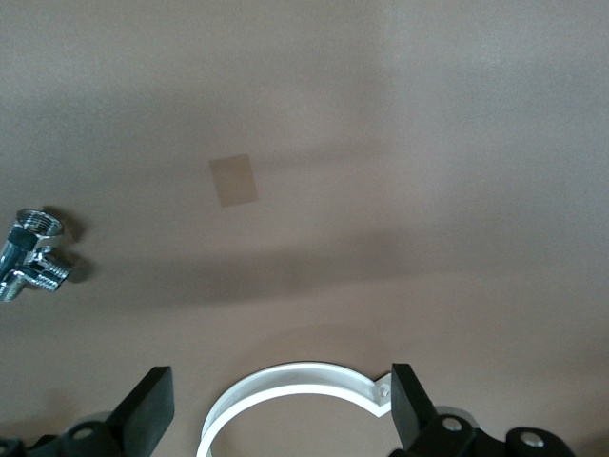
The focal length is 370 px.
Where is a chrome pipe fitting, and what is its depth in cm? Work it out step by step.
Pixel: (30, 261)
Endpoints: (36, 210), (36, 287)
Apparent size = 287 - 210 = 77 px
Real size ≈ 4.6 cm
Depth = focal length * real size / apparent size = 370 * 4.6 / 77 = 22.1 cm
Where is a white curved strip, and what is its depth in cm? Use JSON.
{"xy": [295, 378], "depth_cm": 26.9}
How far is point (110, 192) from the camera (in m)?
0.226
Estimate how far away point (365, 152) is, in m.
0.231
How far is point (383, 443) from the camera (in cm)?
31.9
